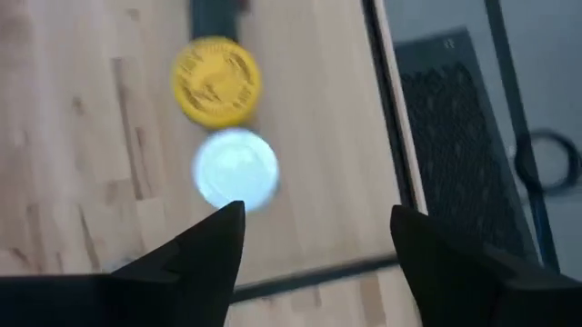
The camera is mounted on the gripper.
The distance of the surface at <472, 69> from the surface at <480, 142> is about 155 millimetres.
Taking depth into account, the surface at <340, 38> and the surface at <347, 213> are 168 millimetres apart.
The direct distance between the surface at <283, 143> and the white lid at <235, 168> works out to 116 millimetres.
